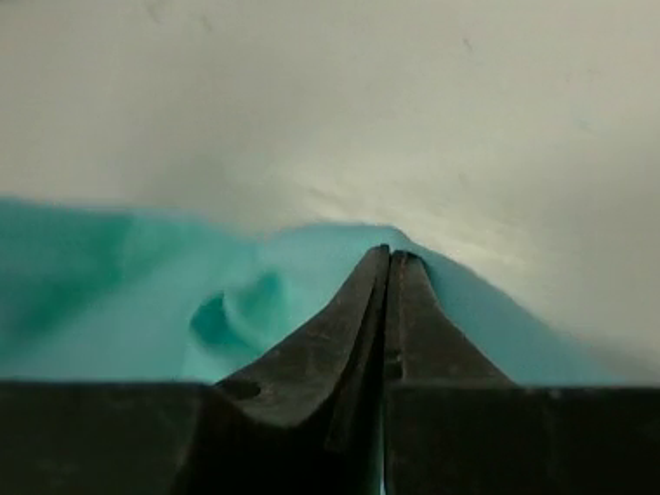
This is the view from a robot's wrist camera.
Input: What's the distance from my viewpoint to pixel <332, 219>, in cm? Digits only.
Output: 44.7
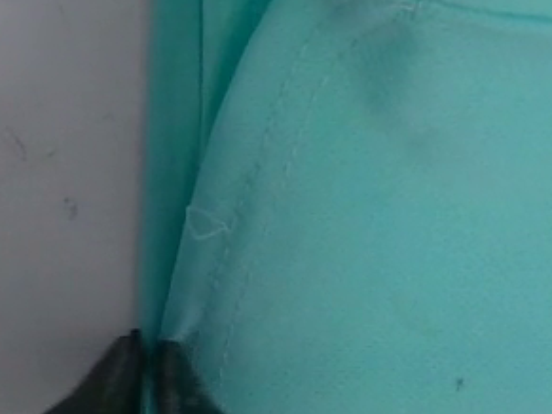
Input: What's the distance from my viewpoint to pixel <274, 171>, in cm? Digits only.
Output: 14.2
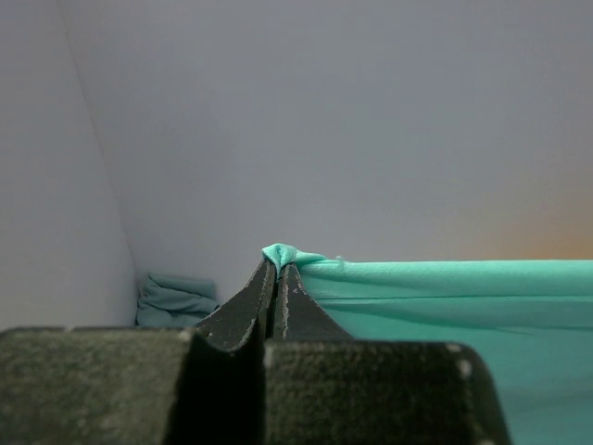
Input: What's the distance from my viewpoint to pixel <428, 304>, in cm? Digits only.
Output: 15.6
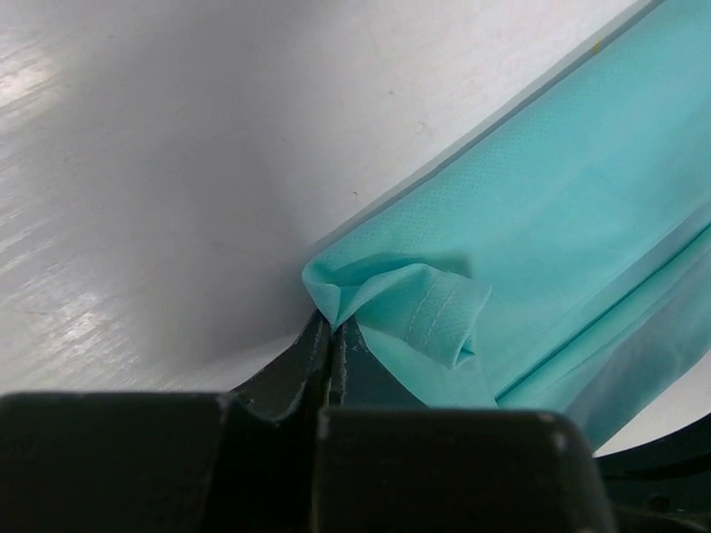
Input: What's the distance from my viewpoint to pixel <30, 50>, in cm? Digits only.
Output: 8.9
